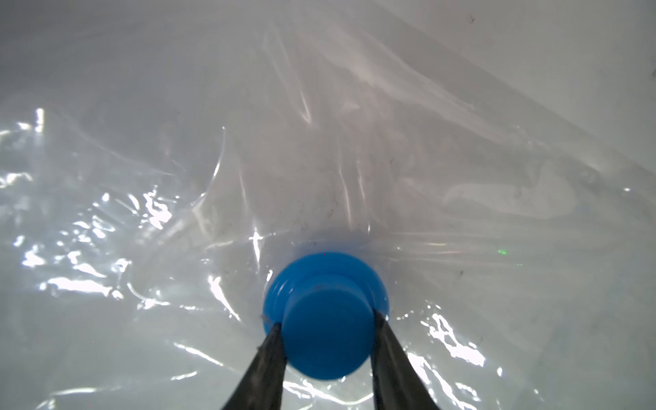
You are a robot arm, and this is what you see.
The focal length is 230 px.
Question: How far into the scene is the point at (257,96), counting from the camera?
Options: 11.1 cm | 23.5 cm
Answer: 11.1 cm

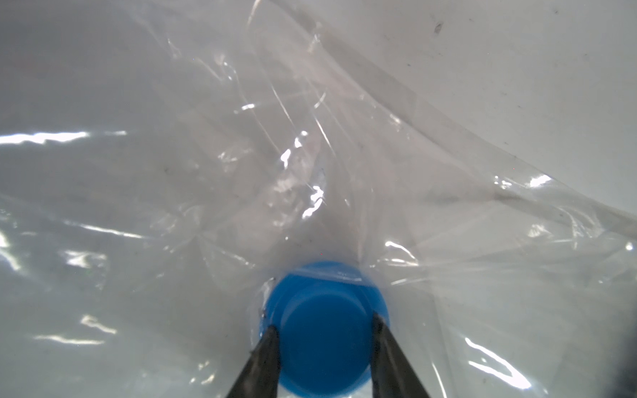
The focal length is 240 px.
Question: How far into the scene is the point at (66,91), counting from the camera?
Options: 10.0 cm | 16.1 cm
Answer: 10.0 cm

